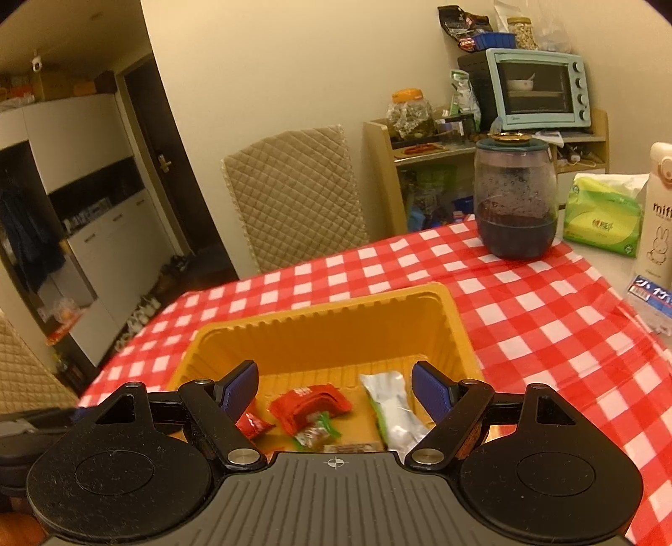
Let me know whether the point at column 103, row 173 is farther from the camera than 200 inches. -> no
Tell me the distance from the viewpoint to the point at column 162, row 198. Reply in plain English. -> The camera is separated from the point at column 162, row 198 by 106.0 inches.
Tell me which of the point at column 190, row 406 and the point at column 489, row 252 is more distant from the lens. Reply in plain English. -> For the point at column 190, row 406 versus the point at column 489, row 252, the deeper object is the point at column 489, row 252.
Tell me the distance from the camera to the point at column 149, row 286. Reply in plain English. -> Relative to the camera, the point at column 149, row 286 sits at a depth of 95.8 inches.
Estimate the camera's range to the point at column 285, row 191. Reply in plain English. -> The point at column 285, row 191 is at a depth of 40.6 inches.
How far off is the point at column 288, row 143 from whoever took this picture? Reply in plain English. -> The image puts the point at column 288, row 143 at a depth of 38.1 inches.
